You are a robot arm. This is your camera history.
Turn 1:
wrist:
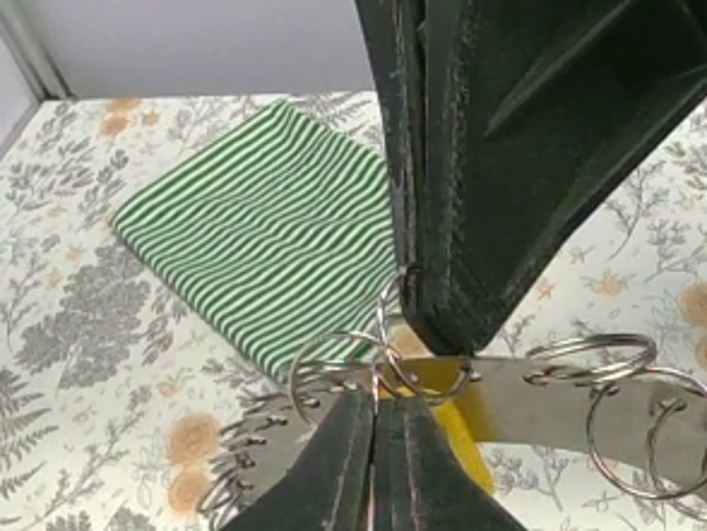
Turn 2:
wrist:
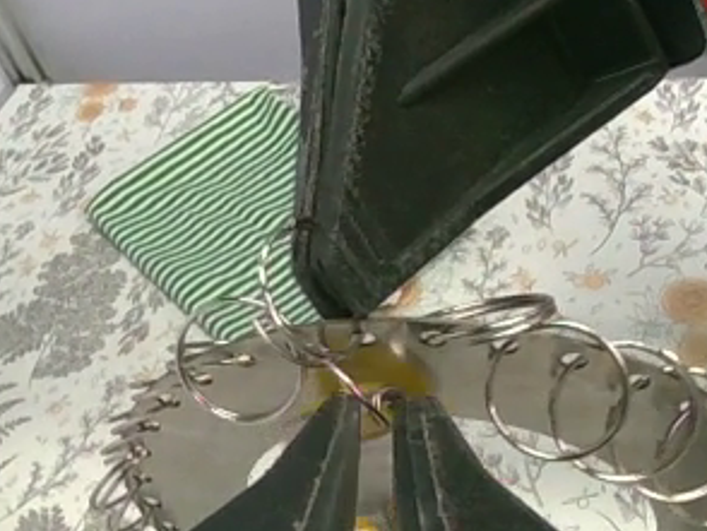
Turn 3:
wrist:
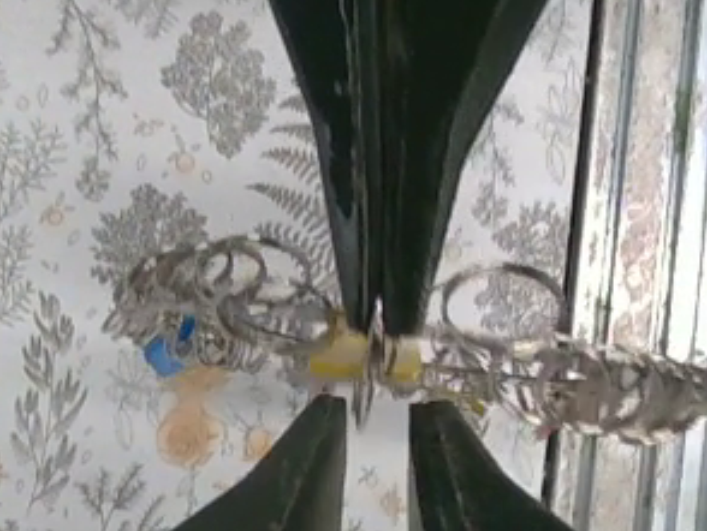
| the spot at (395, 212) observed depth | 13.5 cm |
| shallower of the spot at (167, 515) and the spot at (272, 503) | the spot at (272, 503) |
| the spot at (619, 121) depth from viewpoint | 46.9 cm |
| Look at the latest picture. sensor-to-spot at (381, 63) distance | 12.1 cm |
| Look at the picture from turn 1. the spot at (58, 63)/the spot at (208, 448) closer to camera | the spot at (208, 448) |
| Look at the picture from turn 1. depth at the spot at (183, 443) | 63.5 cm |
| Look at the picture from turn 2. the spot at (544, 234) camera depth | 67.3 cm |
